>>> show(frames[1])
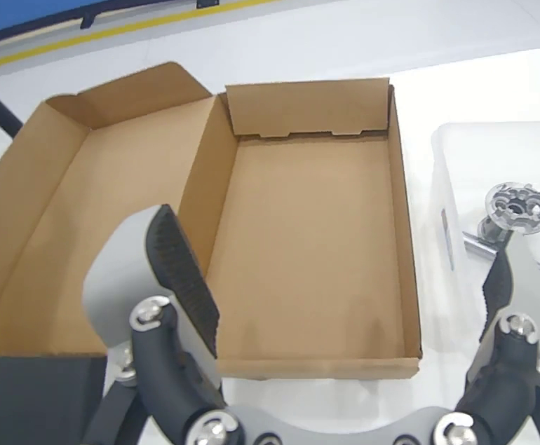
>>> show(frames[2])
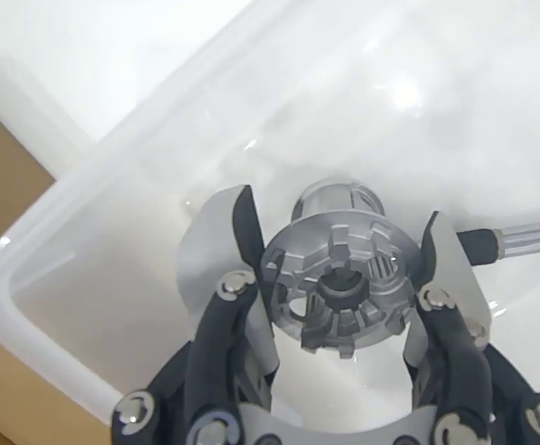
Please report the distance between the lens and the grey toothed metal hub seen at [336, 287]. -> 117 mm
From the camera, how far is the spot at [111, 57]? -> 163 mm
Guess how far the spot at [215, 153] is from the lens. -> 172 mm
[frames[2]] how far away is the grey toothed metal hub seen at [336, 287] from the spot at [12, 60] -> 184 mm
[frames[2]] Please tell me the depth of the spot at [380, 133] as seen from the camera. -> 157 mm
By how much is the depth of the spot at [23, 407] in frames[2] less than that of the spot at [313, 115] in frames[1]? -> 161 mm
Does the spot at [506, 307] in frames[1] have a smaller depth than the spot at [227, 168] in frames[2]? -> yes
